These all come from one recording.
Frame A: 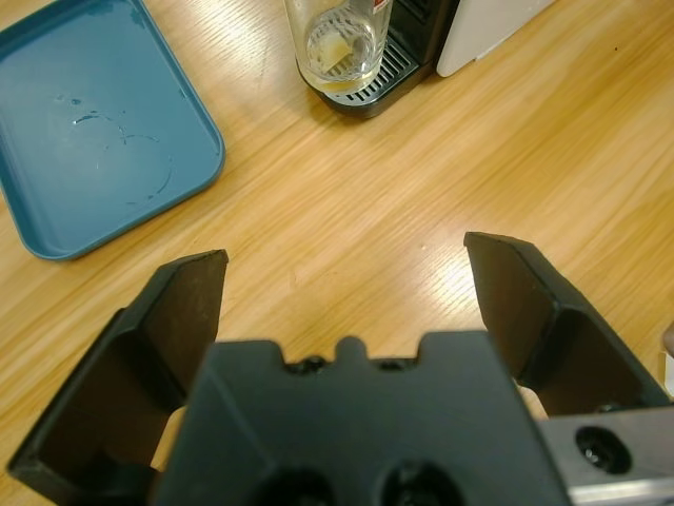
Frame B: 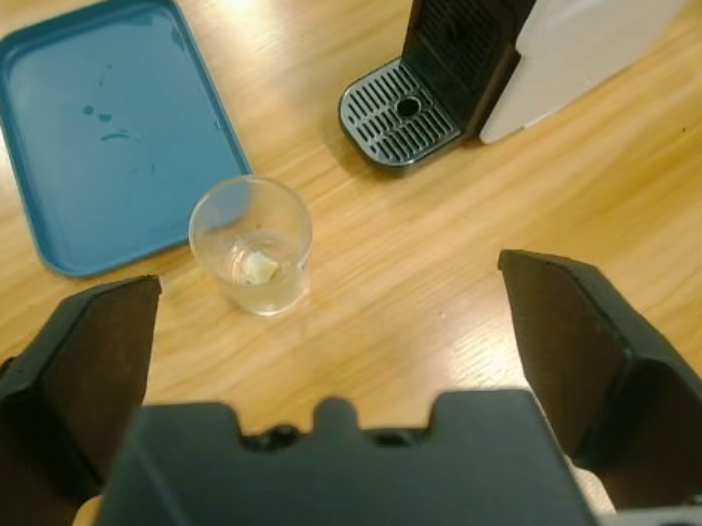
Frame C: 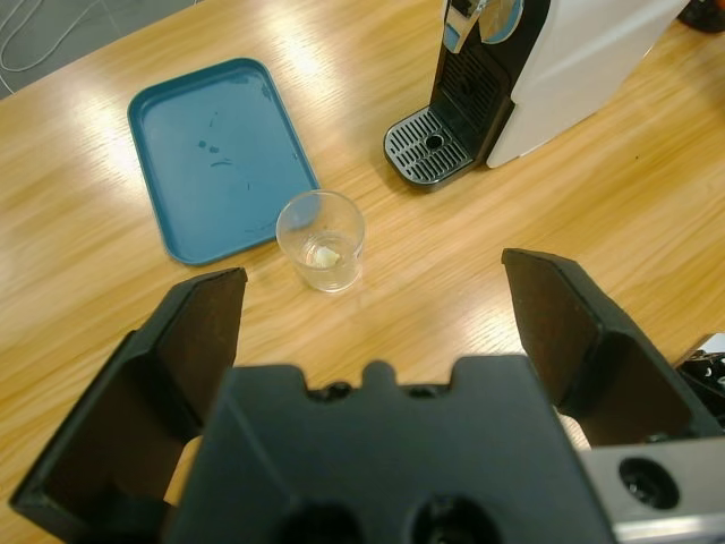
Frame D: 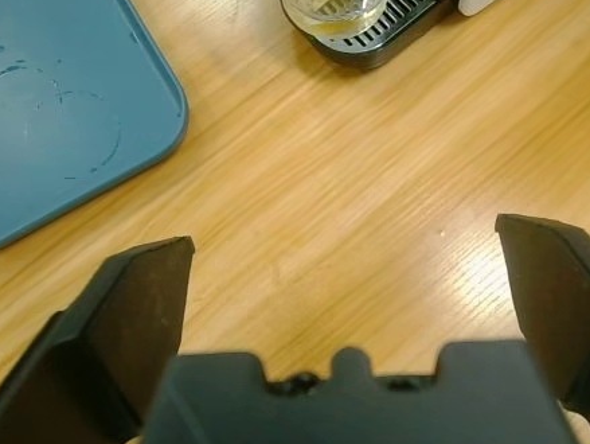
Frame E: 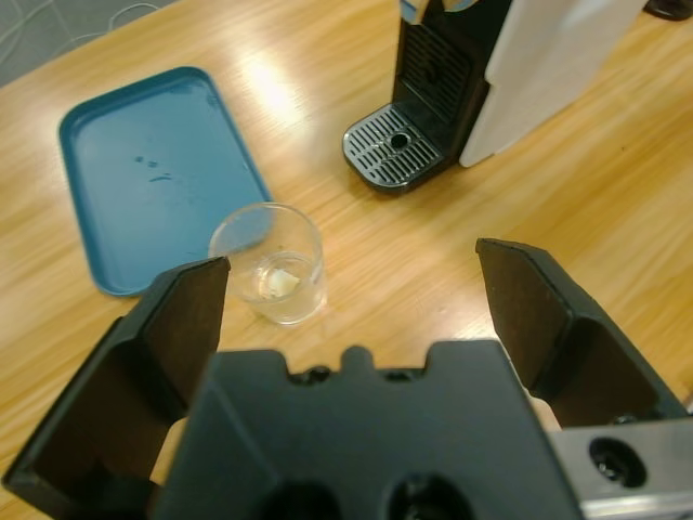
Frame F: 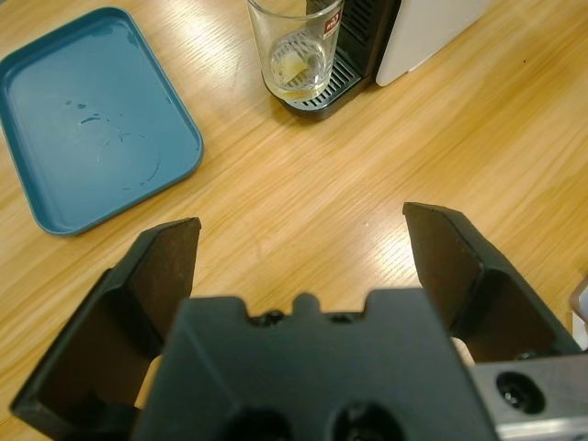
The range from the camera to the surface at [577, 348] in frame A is 7.3 cm.
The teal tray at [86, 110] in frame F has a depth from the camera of 28.1 cm.
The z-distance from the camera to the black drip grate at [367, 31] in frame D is 25.3 cm.
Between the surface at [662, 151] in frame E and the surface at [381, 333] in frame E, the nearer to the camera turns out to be the surface at [381, 333] in frame E.
